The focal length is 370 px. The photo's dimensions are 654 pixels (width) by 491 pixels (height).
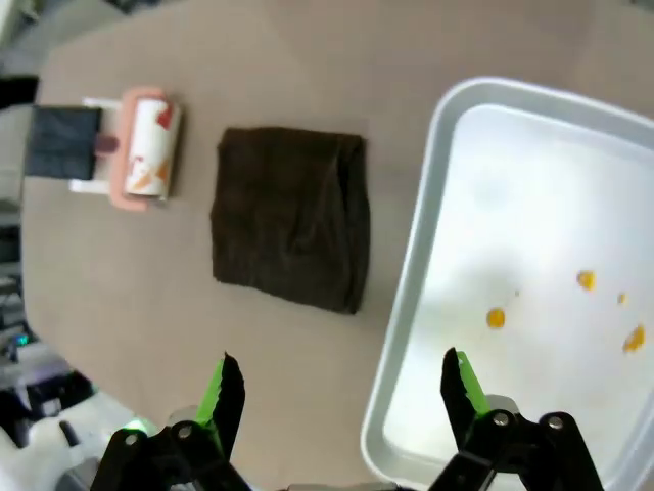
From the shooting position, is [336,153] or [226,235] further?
[226,235]

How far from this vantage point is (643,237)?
22.9cm

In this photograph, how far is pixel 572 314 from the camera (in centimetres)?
25.9

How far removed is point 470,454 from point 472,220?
0.789 feet

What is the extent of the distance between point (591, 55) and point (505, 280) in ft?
0.709

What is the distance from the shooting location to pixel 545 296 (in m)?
0.268

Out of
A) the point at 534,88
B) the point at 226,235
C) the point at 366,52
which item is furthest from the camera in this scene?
the point at 226,235

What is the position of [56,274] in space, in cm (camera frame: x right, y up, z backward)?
(-48.3, -4.0, -54.1)

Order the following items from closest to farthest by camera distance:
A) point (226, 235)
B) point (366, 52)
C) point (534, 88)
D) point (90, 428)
1. point (534, 88)
2. point (366, 52)
3. point (226, 235)
4. point (90, 428)

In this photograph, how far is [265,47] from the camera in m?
0.349

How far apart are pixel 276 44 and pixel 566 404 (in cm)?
44.6

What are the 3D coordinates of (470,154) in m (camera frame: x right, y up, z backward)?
(0.117, 0.079, -0.283)

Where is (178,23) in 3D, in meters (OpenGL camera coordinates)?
(-0.195, 0.300, -0.396)

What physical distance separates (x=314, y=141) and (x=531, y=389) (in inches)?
11.36

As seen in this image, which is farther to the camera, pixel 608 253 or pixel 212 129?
pixel 212 129

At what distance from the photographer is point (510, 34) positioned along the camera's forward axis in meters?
0.257

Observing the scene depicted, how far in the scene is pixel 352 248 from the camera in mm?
315

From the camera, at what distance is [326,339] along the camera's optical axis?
34.5cm

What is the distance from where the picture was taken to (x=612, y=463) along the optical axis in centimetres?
24.0

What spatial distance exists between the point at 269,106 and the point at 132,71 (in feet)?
0.842

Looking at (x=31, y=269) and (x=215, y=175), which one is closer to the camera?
(x=215, y=175)

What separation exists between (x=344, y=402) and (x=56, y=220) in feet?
1.844

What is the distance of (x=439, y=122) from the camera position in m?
0.268
